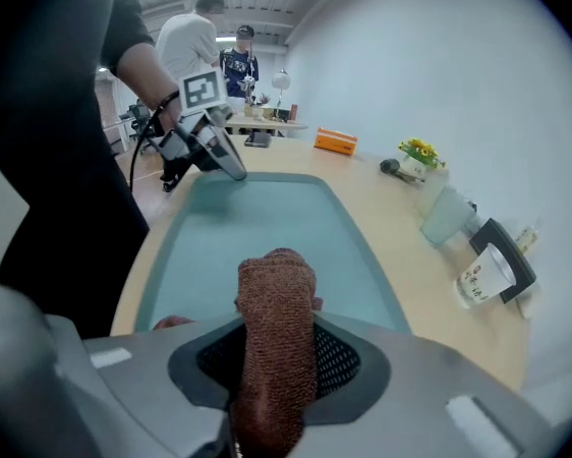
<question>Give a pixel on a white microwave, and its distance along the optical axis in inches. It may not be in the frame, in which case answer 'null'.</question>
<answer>null</answer>
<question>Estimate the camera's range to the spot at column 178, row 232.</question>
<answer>Depth: 6.7 inches.</answer>
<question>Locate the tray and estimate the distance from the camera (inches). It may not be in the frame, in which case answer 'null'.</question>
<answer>column 265, row 228, 7.8 inches</answer>
